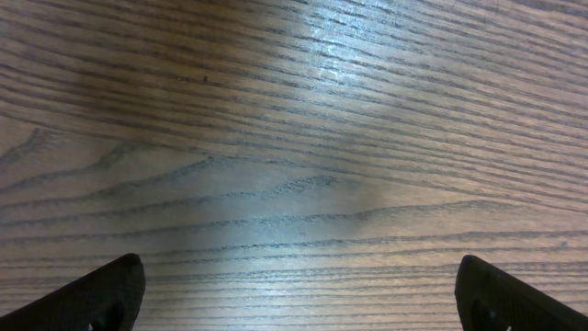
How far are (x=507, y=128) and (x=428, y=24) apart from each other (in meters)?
0.06

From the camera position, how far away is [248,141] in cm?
12.3

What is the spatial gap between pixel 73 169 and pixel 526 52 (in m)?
0.19

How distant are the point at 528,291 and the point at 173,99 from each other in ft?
0.40

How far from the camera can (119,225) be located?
133 mm

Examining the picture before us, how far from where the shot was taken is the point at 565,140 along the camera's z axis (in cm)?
13.6

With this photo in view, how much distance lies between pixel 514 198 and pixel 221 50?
0.15 m

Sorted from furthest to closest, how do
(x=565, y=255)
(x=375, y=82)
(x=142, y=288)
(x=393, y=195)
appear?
(x=565, y=255)
(x=393, y=195)
(x=375, y=82)
(x=142, y=288)

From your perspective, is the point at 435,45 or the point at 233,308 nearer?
the point at 435,45

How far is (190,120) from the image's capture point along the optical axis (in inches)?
4.61

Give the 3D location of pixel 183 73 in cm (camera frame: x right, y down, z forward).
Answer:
(-4.1, -3.4, 11.0)

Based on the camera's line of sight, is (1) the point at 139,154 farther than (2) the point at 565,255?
No

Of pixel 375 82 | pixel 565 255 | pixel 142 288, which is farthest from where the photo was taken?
pixel 565 255

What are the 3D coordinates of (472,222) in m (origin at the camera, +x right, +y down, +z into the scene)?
(0.090, 0.028, 0.151)

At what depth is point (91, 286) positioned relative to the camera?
70mm

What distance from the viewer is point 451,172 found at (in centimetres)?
13.8

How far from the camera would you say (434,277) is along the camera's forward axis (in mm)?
164

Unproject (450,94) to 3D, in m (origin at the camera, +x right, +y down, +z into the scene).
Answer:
(0.064, -0.030, 0.122)

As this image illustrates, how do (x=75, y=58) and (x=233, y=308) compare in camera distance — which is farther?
(x=233, y=308)

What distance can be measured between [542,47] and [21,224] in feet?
0.75

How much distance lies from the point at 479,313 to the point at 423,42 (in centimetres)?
9.3

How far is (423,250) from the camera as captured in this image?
0.15m

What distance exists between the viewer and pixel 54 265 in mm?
138
